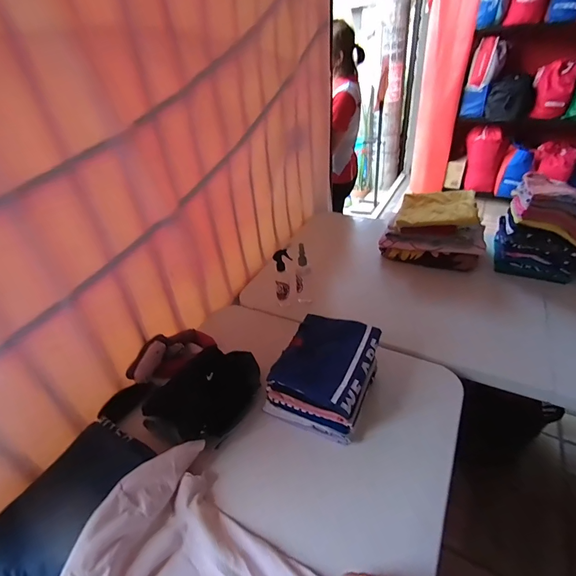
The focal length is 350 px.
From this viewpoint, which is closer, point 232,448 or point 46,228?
point 46,228

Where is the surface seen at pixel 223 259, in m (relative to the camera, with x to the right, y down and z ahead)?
(-0.215, -0.094, 1.152)

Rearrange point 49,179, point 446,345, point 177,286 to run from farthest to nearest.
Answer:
point 446,345, point 177,286, point 49,179

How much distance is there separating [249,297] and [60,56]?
780mm

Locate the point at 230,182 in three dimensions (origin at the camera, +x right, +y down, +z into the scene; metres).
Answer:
(-0.179, -0.331, 1.091)

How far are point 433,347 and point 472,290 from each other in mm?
226

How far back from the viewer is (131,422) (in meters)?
0.815

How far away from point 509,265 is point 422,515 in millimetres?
836

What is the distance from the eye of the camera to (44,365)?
68.7cm

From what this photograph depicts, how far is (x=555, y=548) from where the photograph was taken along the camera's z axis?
1.077 metres

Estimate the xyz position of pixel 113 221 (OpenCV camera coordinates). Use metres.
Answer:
(-0.374, -0.143, 0.745)

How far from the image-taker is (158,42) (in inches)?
29.53

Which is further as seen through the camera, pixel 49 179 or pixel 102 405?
pixel 102 405

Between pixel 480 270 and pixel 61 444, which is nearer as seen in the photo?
pixel 61 444

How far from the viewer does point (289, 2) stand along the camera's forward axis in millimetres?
1146

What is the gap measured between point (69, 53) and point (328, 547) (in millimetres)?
1073

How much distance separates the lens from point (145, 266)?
856 mm

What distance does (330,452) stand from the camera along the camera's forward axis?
82.9 centimetres

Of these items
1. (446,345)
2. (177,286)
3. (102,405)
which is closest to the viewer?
(102,405)

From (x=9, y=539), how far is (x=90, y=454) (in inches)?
6.63

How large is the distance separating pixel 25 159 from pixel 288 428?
0.756m

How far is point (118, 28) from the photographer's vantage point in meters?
0.670

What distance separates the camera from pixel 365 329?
0.819m
